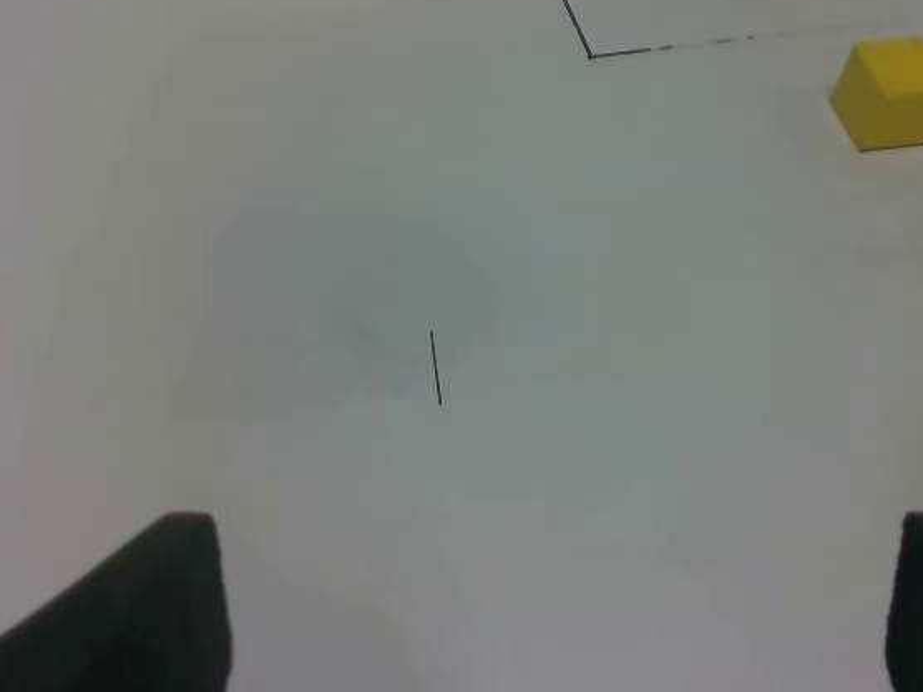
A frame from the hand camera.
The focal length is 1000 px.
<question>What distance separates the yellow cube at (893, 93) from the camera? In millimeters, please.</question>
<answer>481 mm</answer>
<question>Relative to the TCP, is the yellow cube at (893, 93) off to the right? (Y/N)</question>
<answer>Y</answer>
